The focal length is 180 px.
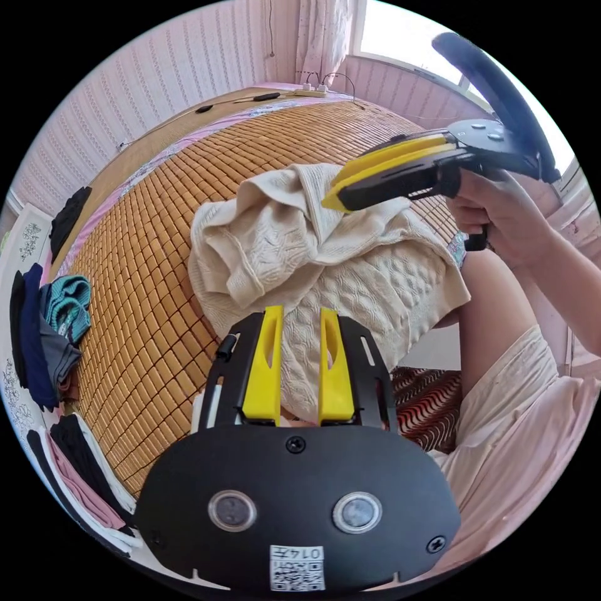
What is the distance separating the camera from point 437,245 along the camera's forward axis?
30.2 cm

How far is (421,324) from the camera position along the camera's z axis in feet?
0.949

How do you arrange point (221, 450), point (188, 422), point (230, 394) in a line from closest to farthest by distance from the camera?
point (221, 450) < point (230, 394) < point (188, 422)

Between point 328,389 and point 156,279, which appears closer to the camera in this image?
point 328,389

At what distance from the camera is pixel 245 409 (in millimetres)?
61

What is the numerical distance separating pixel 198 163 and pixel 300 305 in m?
0.590

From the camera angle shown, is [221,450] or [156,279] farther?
[156,279]

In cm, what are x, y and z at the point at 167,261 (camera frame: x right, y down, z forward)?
(-28.8, -9.5, 30.6)

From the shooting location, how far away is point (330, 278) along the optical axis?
285 millimetres

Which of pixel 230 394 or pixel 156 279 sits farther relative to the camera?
pixel 156 279

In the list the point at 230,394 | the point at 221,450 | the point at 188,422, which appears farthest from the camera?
the point at 188,422

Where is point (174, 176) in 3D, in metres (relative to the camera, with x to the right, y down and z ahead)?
(-0.417, -0.422, 0.388)

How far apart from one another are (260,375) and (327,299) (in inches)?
8.40

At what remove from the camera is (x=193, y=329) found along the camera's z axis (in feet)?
0.892

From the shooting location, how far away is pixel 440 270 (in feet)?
0.983

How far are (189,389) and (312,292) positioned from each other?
268mm

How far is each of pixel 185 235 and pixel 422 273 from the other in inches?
19.58

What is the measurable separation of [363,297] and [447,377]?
1.366 feet

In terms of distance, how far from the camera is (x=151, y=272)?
11.85 inches

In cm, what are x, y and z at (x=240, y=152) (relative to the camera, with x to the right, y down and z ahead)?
(-19.2, -48.0, 40.6)

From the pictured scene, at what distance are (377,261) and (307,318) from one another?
15.9 cm

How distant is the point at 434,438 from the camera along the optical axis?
0.247 metres

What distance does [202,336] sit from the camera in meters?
0.270
